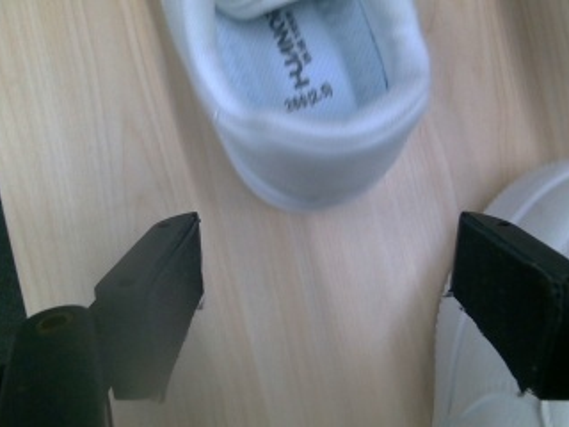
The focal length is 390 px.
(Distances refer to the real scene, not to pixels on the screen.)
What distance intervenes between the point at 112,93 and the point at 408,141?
0.157 m

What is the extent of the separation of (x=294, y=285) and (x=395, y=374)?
0.072 m

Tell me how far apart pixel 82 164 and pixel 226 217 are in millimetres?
79

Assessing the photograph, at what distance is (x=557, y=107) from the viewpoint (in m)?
0.204

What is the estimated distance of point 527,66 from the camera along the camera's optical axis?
0.204 meters

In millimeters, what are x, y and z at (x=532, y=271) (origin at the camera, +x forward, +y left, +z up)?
(71, -47, -11)

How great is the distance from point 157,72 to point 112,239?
9.0cm

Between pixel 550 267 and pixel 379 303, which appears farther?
pixel 379 303

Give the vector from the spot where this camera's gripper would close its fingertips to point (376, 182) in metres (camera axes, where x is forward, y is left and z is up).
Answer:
(0.086, -0.036, 0.022)

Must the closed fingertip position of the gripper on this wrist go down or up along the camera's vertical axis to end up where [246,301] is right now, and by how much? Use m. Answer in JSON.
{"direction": "down", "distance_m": 0.040}

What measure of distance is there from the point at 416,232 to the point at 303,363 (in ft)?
0.302

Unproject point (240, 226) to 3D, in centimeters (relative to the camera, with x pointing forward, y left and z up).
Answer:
(20.3, 2.3, -0.7)

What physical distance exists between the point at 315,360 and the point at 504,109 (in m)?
0.168

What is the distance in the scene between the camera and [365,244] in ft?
0.668

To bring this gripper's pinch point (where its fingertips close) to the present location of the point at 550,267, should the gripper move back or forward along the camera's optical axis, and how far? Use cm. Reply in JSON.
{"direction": "back", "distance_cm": 4.2}

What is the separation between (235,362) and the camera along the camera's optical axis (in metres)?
0.203

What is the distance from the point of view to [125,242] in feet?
0.662

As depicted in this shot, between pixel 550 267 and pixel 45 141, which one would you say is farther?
pixel 45 141

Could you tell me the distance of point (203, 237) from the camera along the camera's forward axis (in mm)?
203

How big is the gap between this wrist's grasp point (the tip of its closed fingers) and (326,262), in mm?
94

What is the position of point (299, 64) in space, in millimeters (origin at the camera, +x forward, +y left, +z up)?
(192, -8, 74)

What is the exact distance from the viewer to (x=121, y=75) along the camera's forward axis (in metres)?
0.203

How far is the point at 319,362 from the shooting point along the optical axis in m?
0.204

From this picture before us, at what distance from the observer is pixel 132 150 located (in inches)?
7.96
